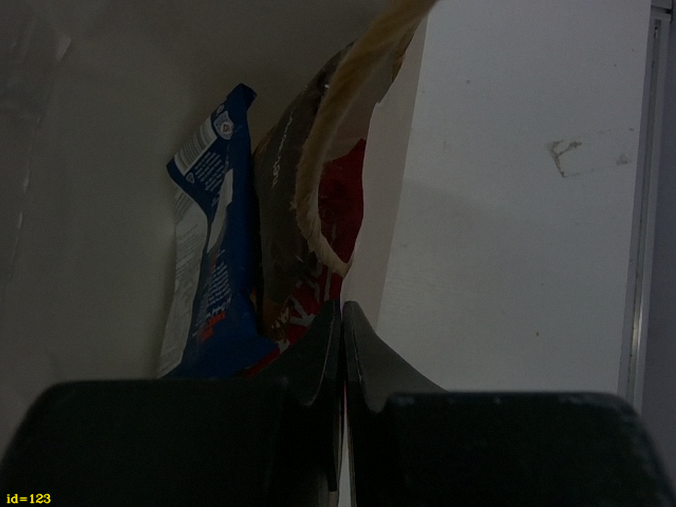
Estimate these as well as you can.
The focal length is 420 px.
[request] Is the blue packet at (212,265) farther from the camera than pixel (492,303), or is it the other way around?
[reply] Pixel (492,303)
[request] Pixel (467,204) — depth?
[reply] 45.7 cm
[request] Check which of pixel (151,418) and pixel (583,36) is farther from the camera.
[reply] Pixel (583,36)
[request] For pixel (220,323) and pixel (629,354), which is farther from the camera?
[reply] Pixel (629,354)
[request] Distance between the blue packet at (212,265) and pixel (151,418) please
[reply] 20.6 cm
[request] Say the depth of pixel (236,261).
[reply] 20.9 cm
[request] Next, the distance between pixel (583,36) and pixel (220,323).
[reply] 54.7 cm
